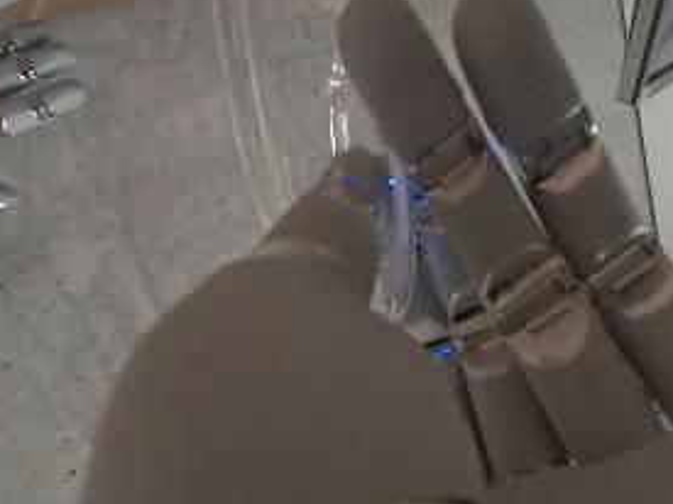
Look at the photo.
From the lens, the spot at <581, 355> is about 9.2 centimetres away.
From the look of it, the spot at <627, 152> is 204.1 centimetres from the camera.
The spot at <466, 121> lies at roughly 10.3 centimetres from the camera.
Of the spot at <637, 111> and the spot at <30, 218>, the one farther from the camera is the spot at <637, 111>.
The z-distance from the camera to the spot at <490, 23> is 9.6 centimetres.
The estimated distance from the spot at <581, 355> to the spot at <583, 304> is 0.9 centimetres.
The range from the camera to the spot at <583, 304> is 9.5 centimetres.
As the crow flies, the spot at <30, 218> to the spot at <490, 23> is 90.9 centimetres.
